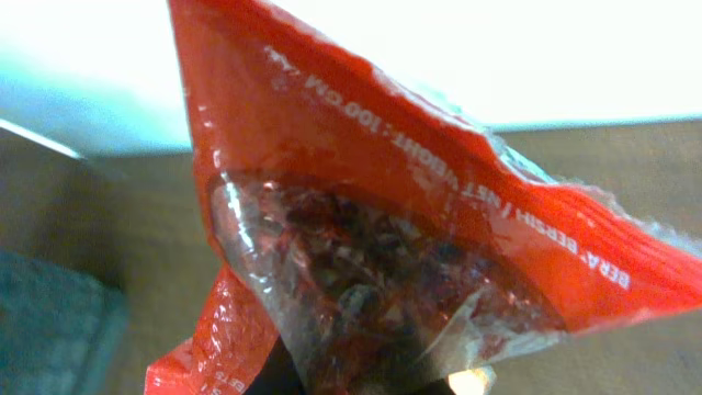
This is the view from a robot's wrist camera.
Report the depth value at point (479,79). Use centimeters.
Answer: 31.2 centimeters
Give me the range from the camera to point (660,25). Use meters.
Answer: 0.229 meters
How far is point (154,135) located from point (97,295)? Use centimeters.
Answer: 27.0 centimeters
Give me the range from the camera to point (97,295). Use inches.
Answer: 18.3 inches
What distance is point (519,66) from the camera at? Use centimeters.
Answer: 28.8 centimeters
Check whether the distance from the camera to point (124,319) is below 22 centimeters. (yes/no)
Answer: no
